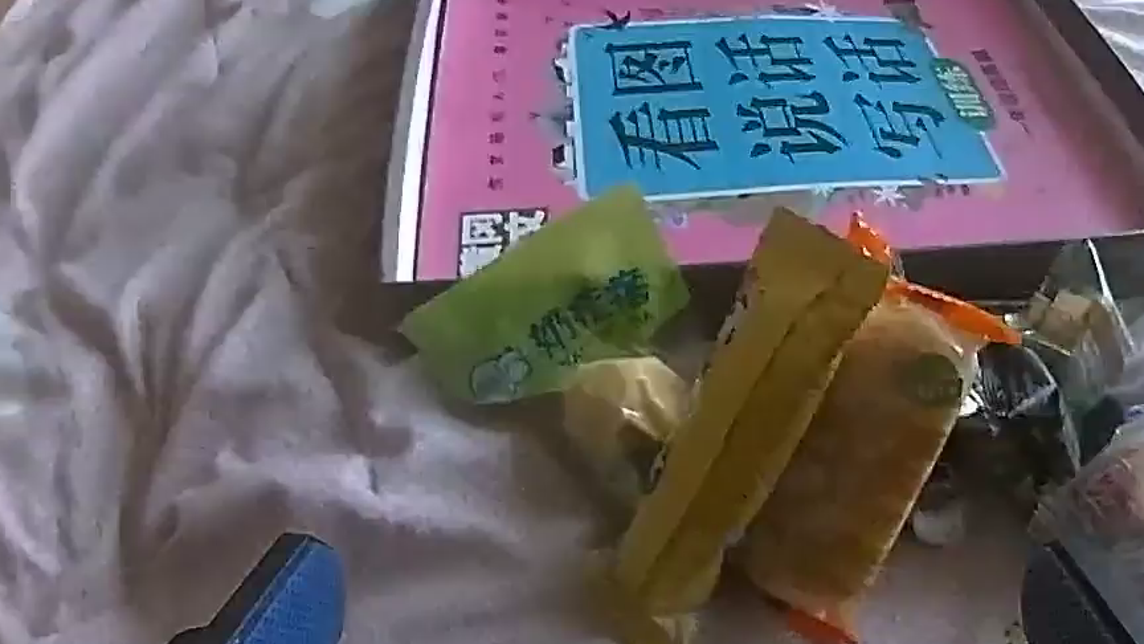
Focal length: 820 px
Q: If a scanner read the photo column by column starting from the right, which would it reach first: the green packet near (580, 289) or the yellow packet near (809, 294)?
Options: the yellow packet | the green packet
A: the yellow packet
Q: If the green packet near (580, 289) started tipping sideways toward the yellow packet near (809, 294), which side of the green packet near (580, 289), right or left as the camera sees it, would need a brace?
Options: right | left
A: right
